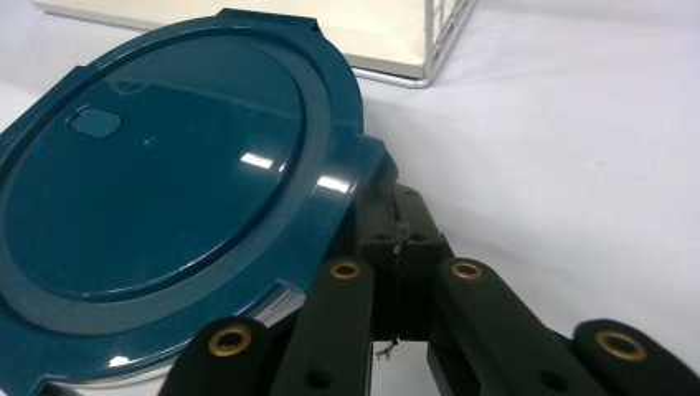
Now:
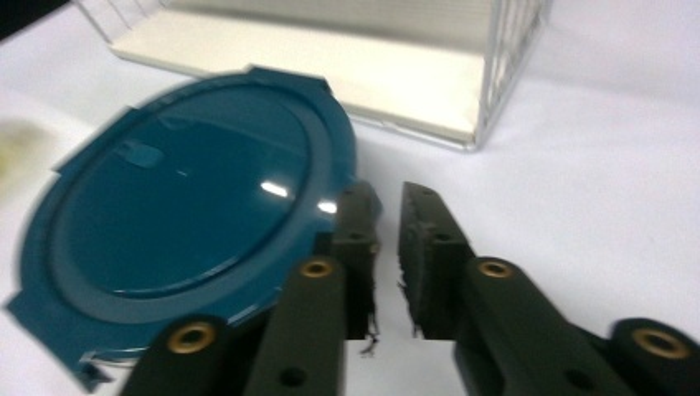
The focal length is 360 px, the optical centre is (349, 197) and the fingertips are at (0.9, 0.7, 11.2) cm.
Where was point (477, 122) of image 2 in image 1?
[425, 55]
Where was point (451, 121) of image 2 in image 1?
[399, 55]
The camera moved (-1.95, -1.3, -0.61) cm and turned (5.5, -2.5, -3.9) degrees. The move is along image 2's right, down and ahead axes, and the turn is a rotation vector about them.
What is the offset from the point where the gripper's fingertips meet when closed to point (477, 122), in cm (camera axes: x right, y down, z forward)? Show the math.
In image 1: (425, 55)
Lens distortion: small
With the camera's turn undone = (425, 55) rotated by (-5.5, 2.5, 3.9) degrees = (447, 98)
Disparity in x = 447 - 477 = -30 px
Pixels from centre = 447 - 349 = 98 px
Depth = (focal length * move right - pixels from centre * move ahead) / disparity = (360 * (-1.95) - 98 * (-0.61)) / (-30) = (-702 - (-59.78)) / (-30) = -642.22 / (-30) = 21.4 cm
Right of the camera = (x - centre x) * depth / focal length = (477 - 349) * 21.4 / 360 = 7.6 cm
Down from the camera = (y - centre y) * depth / focal length = (122 - 197) * 21.4 / 360 = -4.5 cm
Offset = (right, down, depth) - fingertips = (7.6, -4.5, 21.4) - (0.9, 0.7, 11.2) = (6.7, -5.2, 10.2) cm
Between the fingers? no
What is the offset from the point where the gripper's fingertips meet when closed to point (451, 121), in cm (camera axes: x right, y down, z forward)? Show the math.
In image 1: (399, 55)
Lens distortion: small
With the camera's turn undone = (399, 55) rotated by (-5.5, 2.5, 3.9) degrees = (421, 97)
Disparity in x = 421 - 451 = -30 px
Pixels from centre = 421 - 349 = 72 px
Depth = (focal length * move right - pixels from centre * move ahead) / disparity = (360 * (-1.95) - 72 * (-0.61)) / (-30) = (-702 - (-43.92)) / (-30) = -658.08 / (-30) = 21.9 cm
Right of the camera = (x - centre x) * depth / focal length = (451 - 349) * 21.9 / 360 = 6.2 cm
Down from the camera = (y - centre y) * depth / focal length = (121 - 197) * 21.9 / 360 = -4.6 cm
Offset = (right, down, depth) - fingertips = (6.2, -4.6, 21.9) - (0.9, 0.7, 11.2) = (5.3, -5.3, 10.7) cm
Between the fingers? no
